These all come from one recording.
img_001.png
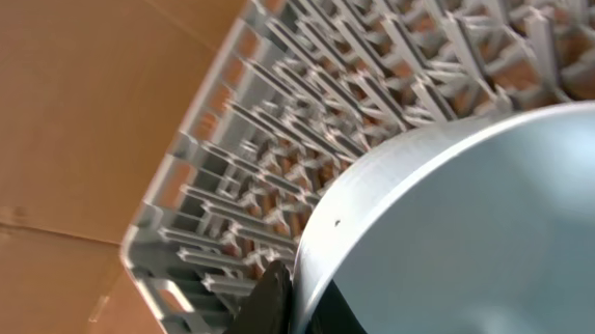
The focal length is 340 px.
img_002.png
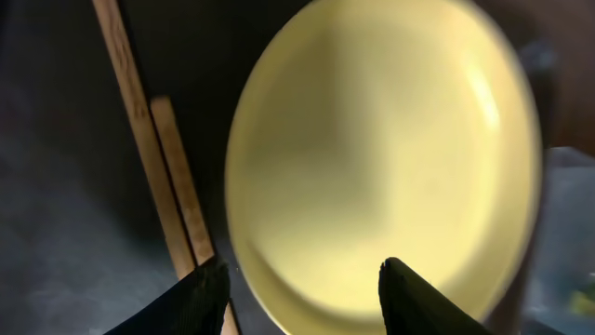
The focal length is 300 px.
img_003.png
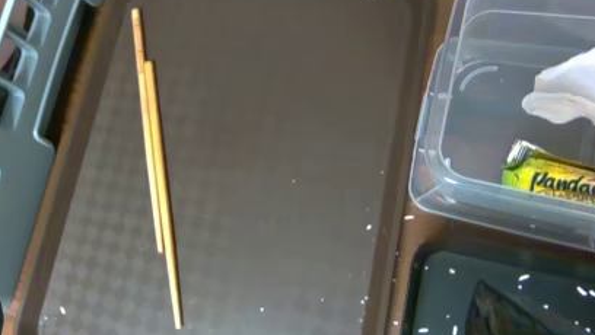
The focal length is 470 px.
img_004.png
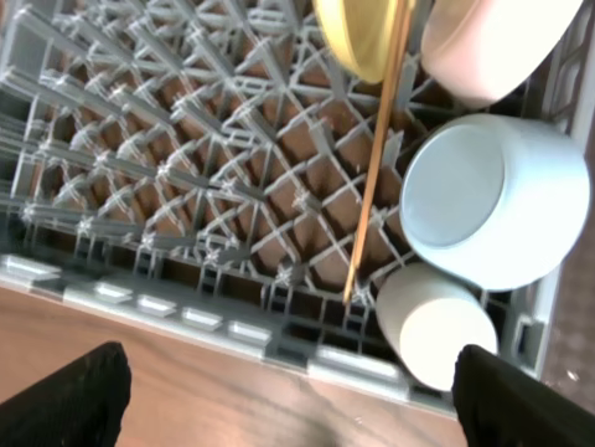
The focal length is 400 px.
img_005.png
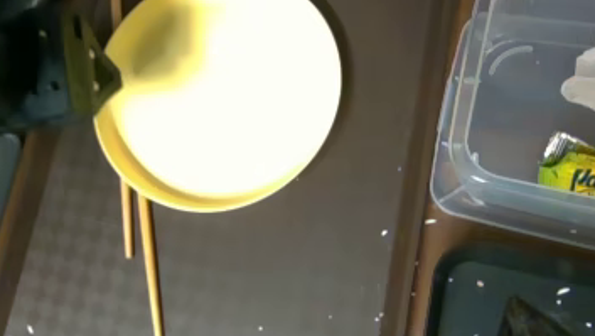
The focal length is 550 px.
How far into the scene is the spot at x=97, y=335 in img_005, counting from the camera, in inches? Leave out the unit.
15.3
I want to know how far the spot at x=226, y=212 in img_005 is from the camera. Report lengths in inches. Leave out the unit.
15.4
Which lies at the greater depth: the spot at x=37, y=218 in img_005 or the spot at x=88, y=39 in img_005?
spot at x=37, y=218 in img_005
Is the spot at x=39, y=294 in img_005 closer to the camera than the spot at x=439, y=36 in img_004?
No
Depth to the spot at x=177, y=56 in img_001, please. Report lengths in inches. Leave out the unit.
21.6
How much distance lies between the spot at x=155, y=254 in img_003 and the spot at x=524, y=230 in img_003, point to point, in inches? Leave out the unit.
11.0
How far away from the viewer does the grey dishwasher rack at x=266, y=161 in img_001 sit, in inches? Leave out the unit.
16.4
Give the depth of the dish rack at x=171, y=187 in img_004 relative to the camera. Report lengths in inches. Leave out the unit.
14.9
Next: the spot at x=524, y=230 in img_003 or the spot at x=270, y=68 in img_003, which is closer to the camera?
spot at x=524, y=230 in img_003
